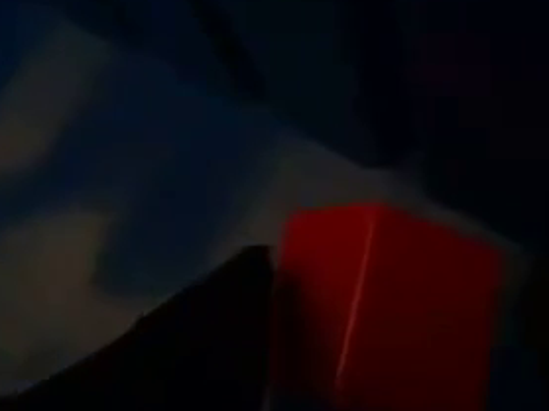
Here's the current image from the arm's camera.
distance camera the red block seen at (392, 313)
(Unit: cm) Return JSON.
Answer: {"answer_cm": 9.4}
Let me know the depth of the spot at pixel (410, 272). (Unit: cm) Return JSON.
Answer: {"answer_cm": 9.5}
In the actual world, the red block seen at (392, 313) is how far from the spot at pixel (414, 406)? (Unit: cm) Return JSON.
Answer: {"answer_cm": 1.4}
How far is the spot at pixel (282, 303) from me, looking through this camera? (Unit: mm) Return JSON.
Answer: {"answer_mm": 104}
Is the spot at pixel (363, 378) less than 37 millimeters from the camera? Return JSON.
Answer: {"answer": false}
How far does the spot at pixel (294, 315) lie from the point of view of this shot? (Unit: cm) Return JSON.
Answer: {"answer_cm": 10.1}
